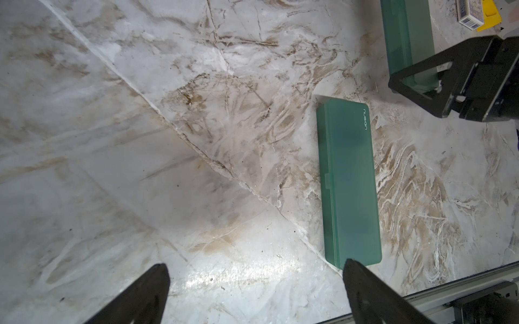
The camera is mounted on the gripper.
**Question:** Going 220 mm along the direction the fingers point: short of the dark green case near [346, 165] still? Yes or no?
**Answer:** no

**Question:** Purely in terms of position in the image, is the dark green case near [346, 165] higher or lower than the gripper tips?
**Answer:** higher

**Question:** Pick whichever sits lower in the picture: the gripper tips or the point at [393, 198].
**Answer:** the gripper tips

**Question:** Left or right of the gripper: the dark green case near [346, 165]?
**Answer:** right

